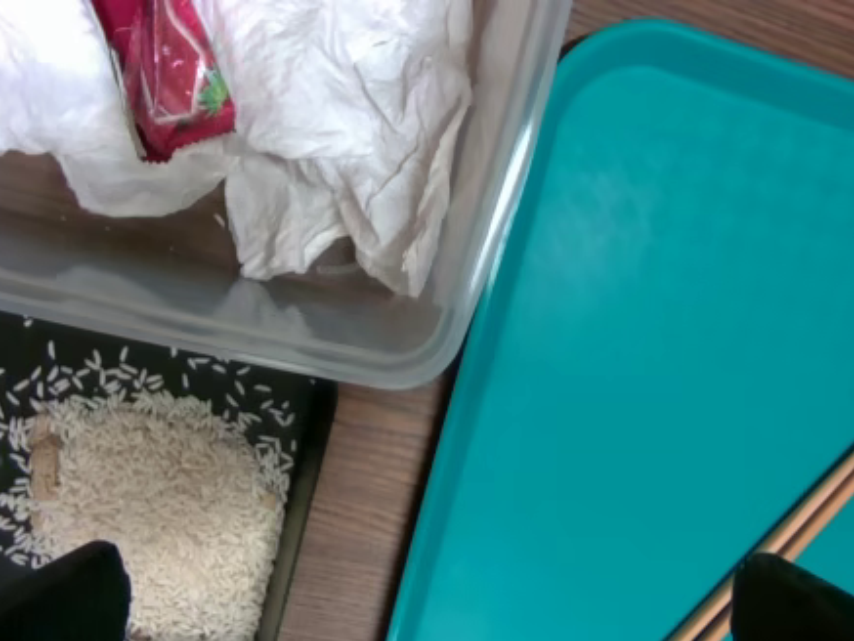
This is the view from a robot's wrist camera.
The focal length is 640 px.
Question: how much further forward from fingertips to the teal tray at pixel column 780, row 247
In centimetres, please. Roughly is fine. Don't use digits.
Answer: twenty-one centimetres

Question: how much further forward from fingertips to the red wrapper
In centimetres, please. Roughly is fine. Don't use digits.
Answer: sixteen centimetres

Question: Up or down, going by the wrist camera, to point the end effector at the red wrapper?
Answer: up

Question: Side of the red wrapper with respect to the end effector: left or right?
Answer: left

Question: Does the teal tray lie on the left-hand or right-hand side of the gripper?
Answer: right

